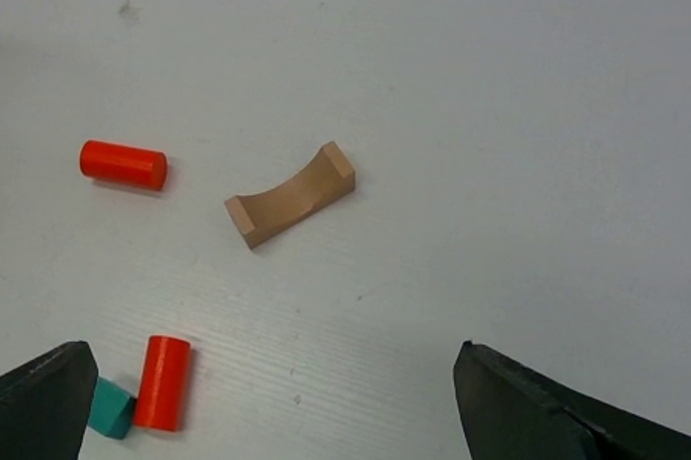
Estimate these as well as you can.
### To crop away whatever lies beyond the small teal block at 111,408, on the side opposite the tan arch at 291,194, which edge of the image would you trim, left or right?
left

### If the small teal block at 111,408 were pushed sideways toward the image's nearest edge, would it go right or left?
left

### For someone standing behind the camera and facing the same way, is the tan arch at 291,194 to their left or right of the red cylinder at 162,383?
right

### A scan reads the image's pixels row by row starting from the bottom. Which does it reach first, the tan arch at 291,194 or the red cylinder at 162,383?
the red cylinder

